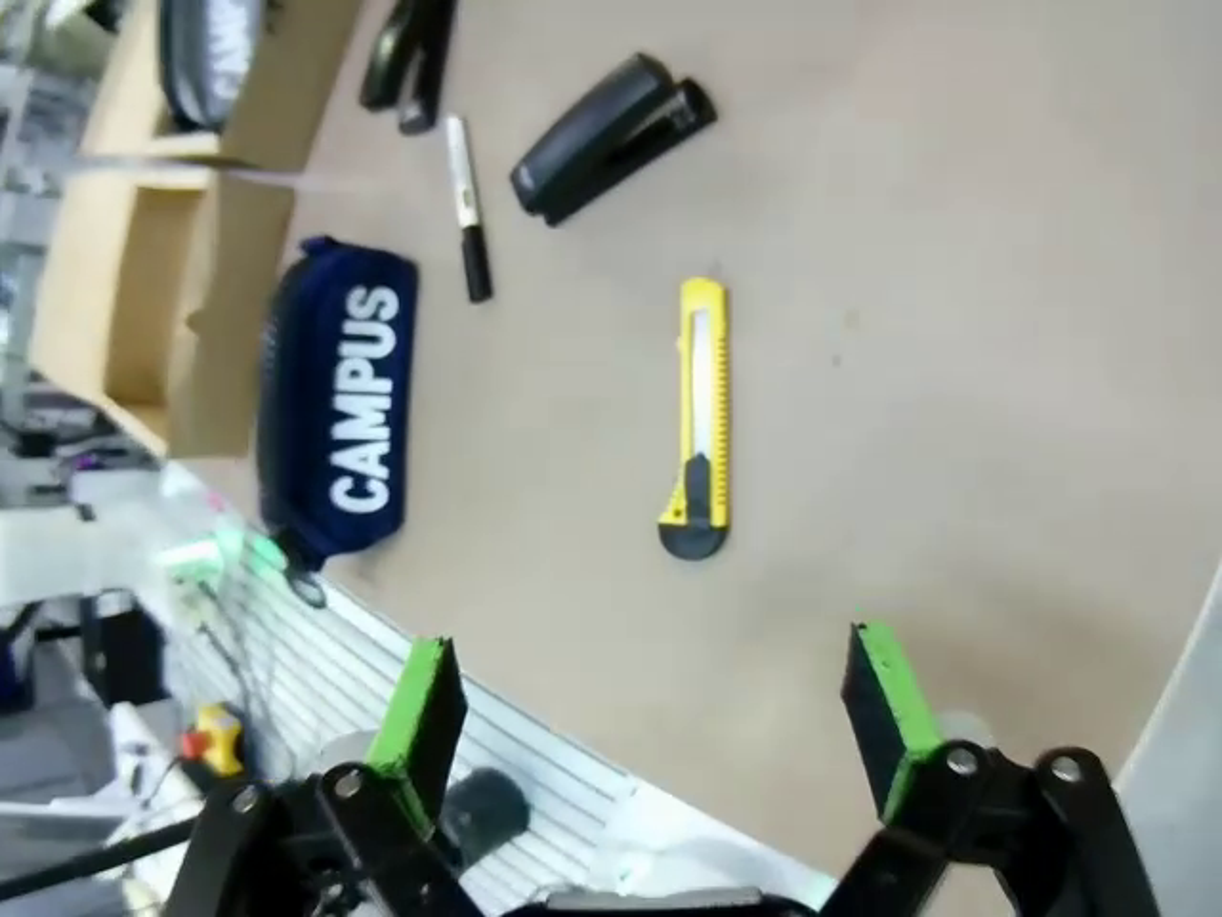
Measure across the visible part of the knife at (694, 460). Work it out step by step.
Actual size ≈ 14.7 cm
Endpoints: (694, 277), (694, 560)
Apparent size = 560 - 277 = 283 px
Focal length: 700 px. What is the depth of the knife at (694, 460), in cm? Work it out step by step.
Distance from the camera = focal length × actual size / apparent size = 700 × 14.7 / 283 = 36.4 cm
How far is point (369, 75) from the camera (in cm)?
40.5
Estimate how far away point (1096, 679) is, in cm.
26.9
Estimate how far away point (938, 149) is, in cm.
29.2
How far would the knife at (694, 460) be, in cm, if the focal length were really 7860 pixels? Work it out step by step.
Distance from the camera = focal length × actual size / apparent size = 7860 × 14.7 / 283 = 408.3 cm
